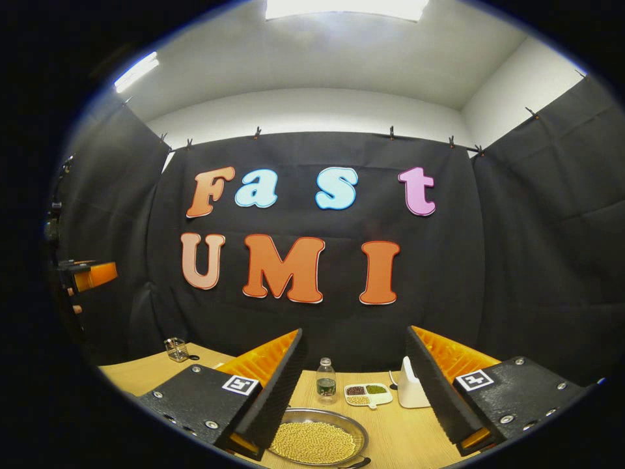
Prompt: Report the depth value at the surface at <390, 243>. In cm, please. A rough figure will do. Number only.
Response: 85

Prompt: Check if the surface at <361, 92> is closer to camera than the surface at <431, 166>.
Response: No

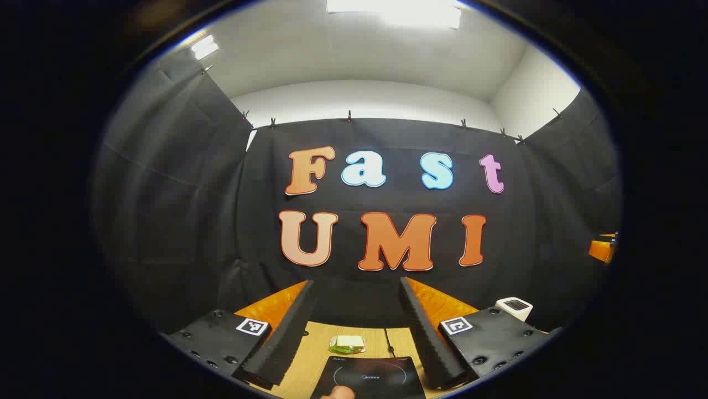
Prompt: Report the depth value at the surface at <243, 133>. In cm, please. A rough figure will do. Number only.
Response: 101

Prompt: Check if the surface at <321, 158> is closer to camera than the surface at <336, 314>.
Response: No

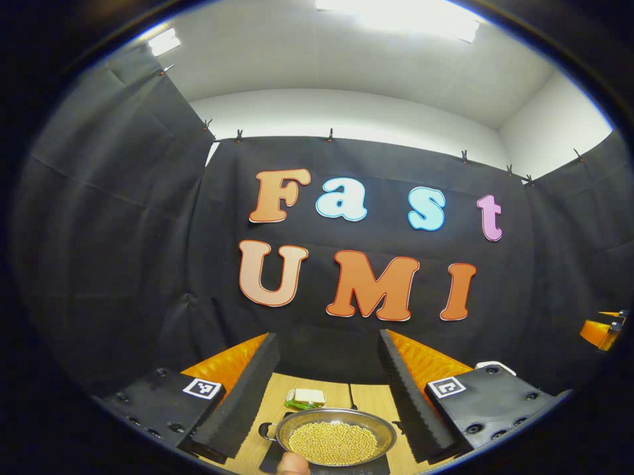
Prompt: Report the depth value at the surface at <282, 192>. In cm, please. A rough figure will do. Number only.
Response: 98

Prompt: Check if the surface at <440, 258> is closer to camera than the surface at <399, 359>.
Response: No

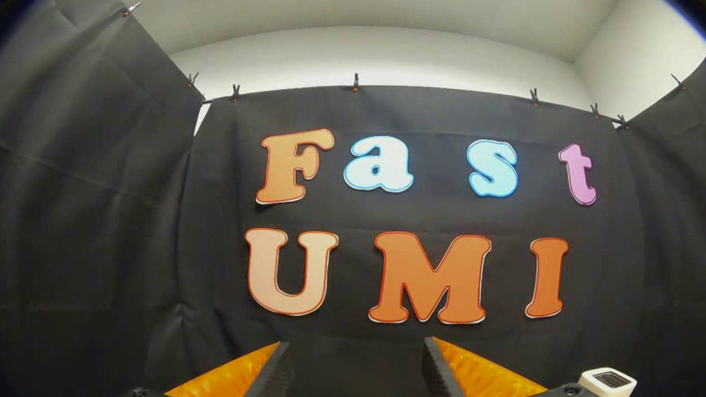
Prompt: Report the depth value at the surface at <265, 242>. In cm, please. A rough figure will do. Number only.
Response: 88

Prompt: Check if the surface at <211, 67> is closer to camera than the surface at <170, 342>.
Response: No

